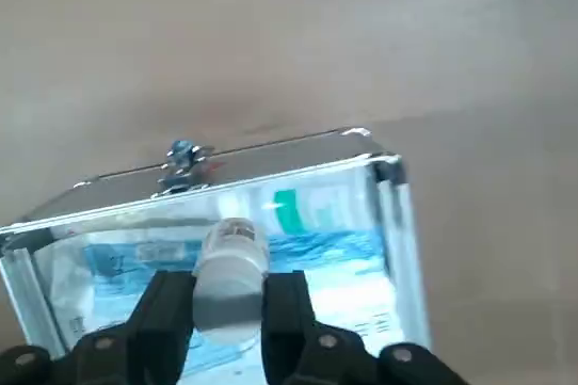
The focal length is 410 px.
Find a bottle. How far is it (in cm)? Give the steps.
Pixel: (233, 265)
Opposite edges: (195, 275), (262, 285)
Span in pixels = √((262 − 195)² + (285 − 275)²) = 68 px
True span ≈ 2.3 cm
Depth = focal length × true span / span in pixels = 410 × 2.3 / 68 = 13.9 cm
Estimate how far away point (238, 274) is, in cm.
13.5
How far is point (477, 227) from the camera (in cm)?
34.7
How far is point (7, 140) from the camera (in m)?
0.364
